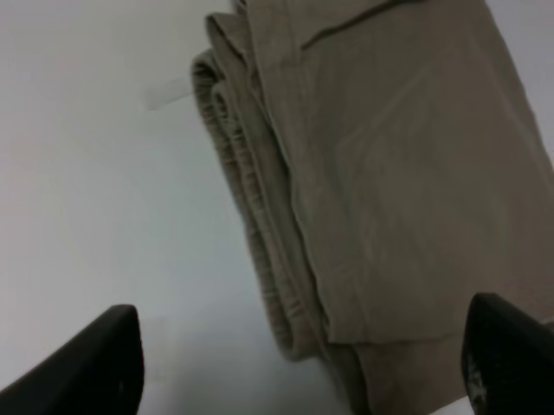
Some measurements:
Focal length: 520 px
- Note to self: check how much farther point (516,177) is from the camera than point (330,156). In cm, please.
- 4.3 centimeters
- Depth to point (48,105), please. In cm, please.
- 25.4 centimeters
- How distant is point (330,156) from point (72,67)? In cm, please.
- 13.8 centimeters
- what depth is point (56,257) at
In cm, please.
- 23.5 centimeters
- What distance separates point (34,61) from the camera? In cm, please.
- 25.7 centimeters
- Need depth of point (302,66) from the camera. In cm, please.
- 28.9 centimeters
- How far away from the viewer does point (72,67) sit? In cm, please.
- 26.5 centimeters
